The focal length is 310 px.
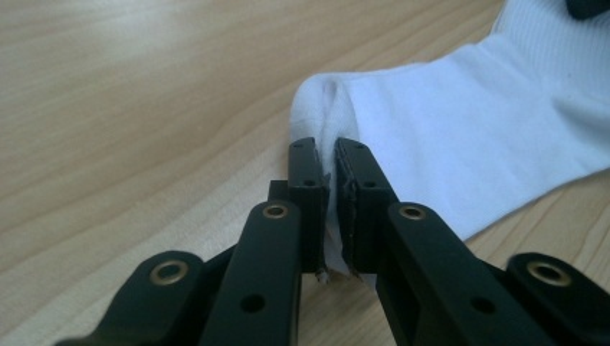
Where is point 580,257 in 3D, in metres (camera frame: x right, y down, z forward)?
(0.120, 0.037, 0.135)

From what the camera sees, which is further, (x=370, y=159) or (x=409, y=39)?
(x=409, y=39)

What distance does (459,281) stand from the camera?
0.181 feet

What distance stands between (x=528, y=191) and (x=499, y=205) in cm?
2.1

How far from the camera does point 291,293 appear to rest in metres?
0.054

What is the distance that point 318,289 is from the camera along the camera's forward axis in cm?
11.4

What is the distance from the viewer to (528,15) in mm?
203

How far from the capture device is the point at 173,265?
0.062 meters

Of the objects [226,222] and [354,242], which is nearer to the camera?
[354,242]

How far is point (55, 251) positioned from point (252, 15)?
0.475ft

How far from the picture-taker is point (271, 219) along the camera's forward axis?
0.074m

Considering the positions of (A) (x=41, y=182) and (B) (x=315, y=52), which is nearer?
(A) (x=41, y=182)

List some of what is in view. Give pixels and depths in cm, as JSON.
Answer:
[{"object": "sock", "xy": [466, 136], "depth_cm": 15.3}]

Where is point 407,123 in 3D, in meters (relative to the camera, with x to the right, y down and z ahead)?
(0.049, -0.024, 0.149)

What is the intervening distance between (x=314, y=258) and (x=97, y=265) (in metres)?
0.077

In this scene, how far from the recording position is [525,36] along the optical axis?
19.5cm

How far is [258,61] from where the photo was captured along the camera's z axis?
0.521ft

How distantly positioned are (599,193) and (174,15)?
235 millimetres
